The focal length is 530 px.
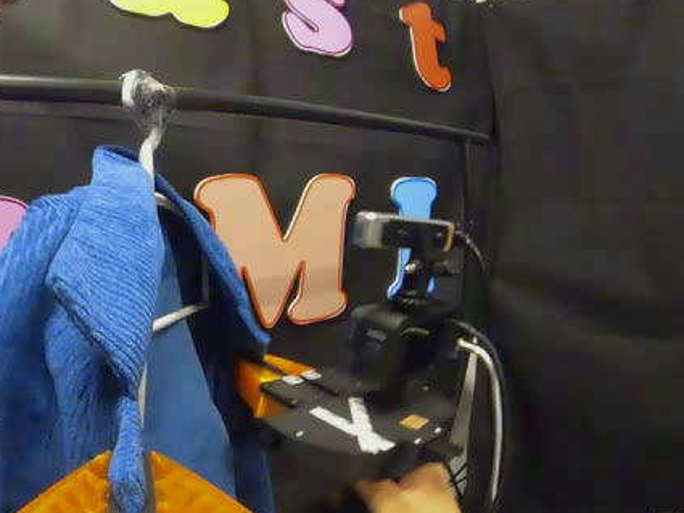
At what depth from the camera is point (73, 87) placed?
0.265 meters

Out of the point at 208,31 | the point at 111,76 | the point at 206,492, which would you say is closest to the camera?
the point at 206,492

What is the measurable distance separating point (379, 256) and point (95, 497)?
36.84 inches

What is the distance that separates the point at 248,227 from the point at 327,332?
293 mm

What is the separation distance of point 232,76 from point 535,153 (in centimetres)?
86.5

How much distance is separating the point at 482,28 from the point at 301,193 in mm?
956

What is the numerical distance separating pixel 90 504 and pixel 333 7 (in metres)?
1.075

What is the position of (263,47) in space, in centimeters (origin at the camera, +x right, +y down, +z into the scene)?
(-11.5, -41.2, 83.0)

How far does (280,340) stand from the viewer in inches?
35.05

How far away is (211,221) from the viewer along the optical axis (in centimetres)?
75.4

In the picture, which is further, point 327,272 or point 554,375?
point 554,375

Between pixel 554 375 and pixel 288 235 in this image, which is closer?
pixel 288 235

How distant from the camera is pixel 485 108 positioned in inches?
54.21

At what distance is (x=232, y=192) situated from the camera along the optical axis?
774 mm

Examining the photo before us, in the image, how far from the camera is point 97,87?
276 mm

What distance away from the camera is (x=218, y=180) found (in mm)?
752

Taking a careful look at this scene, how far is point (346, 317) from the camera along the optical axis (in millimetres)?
994

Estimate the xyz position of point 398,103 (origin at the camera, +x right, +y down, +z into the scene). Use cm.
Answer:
(14.2, -36.5, 109.1)

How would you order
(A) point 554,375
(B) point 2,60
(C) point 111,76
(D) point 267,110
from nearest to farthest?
(D) point 267,110 → (B) point 2,60 → (C) point 111,76 → (A) point 554,375

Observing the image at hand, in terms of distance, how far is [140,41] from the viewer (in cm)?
66.8

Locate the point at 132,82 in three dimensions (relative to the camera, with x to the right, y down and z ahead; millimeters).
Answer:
(-126, -126, 288)

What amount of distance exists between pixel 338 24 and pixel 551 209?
0.725 metres
